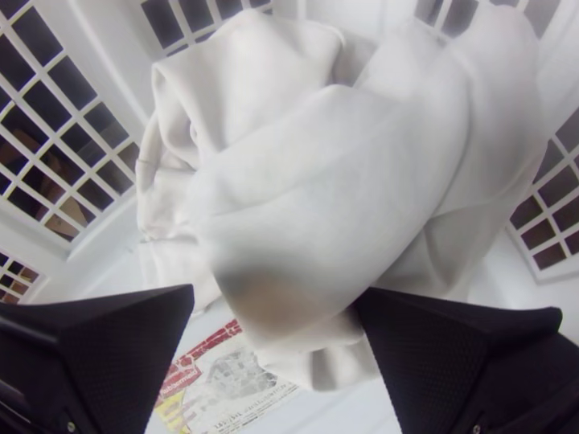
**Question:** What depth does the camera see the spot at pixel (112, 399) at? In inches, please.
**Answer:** 1.8 in or so.

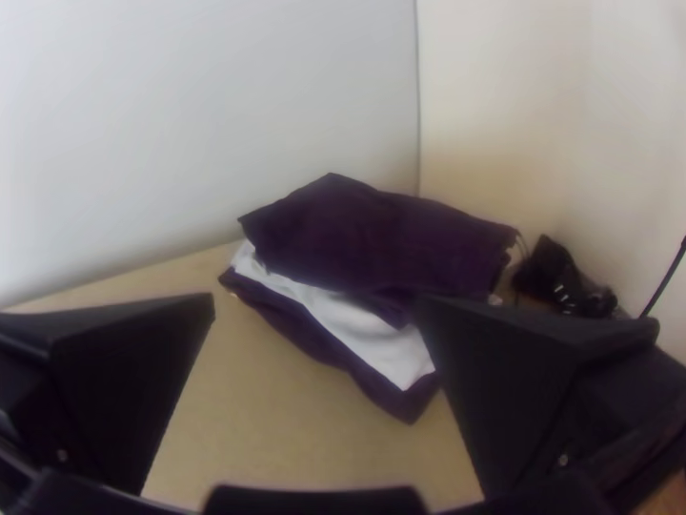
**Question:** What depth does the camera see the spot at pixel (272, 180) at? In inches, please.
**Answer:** 27.9 in or so.

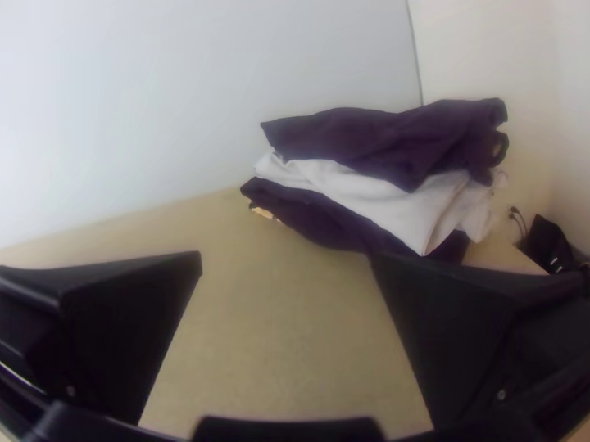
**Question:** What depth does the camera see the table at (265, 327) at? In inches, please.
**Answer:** 9.5 in or so.

